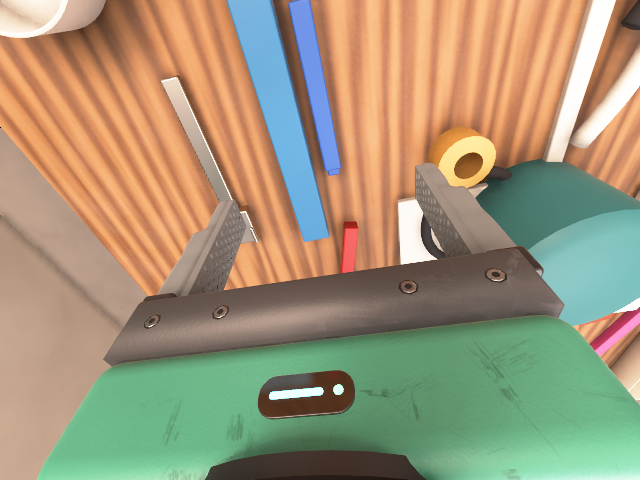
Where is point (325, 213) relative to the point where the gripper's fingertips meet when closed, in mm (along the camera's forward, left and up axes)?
(161, -4, 6)

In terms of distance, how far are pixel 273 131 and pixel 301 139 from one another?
0.082 feet

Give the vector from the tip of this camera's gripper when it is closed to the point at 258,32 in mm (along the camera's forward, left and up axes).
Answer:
(42, 47, 126)

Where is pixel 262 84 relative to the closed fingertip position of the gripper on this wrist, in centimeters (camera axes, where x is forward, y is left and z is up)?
(6.2, 4.8, 9.9)

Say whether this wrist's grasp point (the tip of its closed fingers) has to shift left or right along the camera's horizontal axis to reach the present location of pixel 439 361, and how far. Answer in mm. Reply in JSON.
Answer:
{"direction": "right", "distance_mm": 20}

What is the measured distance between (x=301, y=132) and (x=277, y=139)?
22 mm

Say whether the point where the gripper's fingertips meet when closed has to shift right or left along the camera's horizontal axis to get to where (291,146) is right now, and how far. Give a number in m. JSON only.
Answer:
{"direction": "left", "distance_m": 0.028}

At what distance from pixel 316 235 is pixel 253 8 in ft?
0.661

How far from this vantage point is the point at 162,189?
29.9cm

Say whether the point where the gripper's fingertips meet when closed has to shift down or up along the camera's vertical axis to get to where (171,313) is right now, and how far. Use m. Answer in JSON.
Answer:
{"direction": "down", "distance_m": 0.045}

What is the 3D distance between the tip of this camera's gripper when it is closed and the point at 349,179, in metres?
0.145

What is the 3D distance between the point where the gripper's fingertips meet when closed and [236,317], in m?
0.102

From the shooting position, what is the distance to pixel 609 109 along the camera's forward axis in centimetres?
24.1

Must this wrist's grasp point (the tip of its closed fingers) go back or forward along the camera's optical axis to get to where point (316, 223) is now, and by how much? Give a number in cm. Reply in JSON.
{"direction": "forward", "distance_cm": 14.5}

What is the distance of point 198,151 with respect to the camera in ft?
0.878

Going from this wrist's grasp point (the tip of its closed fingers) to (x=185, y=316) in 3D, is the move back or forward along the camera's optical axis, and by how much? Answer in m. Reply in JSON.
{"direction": "back", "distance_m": 0.084}

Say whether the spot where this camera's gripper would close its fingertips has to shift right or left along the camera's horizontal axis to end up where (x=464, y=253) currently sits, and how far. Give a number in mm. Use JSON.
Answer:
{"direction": "right", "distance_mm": 47}

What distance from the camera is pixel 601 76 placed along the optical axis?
248 millimetres

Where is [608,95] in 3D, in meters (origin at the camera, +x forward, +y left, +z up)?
(0.239, -0.243, 0.122)

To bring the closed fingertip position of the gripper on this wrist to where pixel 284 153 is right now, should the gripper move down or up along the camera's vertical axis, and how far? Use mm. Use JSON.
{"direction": "up", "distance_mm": 55}
